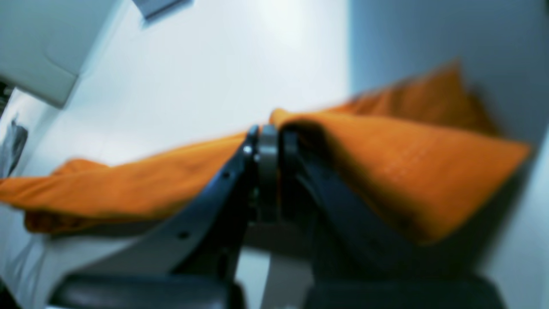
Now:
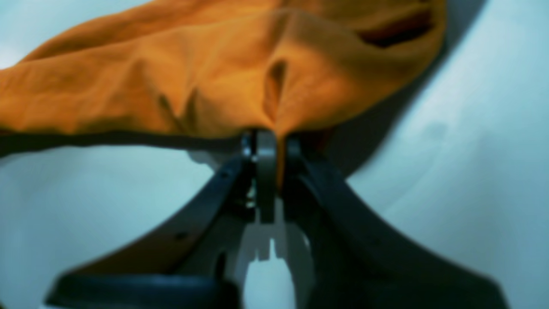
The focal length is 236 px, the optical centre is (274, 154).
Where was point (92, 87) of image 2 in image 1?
hidden
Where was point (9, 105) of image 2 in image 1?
[138, 213]
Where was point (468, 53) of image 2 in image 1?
[533, 183]
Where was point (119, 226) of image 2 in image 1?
out of view
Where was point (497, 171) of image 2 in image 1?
out of view
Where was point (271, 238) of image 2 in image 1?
out of view
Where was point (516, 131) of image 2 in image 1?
out of view
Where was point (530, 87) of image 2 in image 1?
out of view
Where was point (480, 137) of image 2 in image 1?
out of view
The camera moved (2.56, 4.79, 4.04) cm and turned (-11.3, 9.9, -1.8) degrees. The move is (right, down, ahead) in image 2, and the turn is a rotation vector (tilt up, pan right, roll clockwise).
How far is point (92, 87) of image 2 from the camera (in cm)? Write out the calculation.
In image 1: hidden, so can't triangulate
Depth by eye: about 16.9 cm
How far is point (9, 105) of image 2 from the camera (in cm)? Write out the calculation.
In image 1: (138, 213)
Lens distortion: too large to triangulate
Depth by eye: about 18.0 cm
